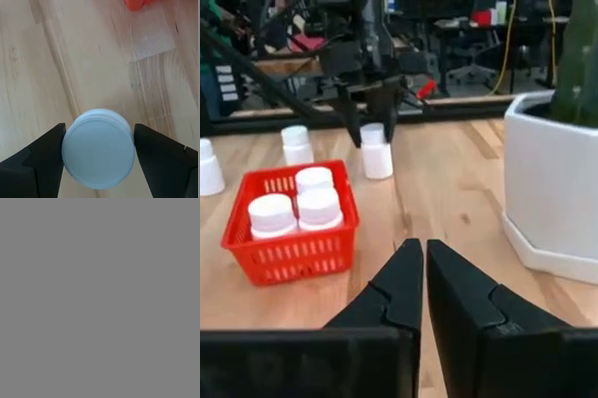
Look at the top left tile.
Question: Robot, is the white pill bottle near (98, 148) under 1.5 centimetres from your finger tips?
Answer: No.

